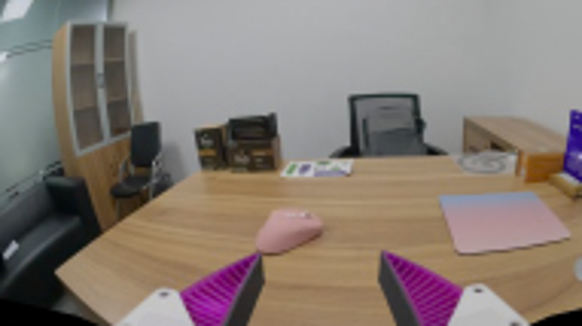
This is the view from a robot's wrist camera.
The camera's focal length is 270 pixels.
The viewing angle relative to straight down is 73°.
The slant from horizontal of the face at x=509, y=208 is 1°.
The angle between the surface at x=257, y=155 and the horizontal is 90°.
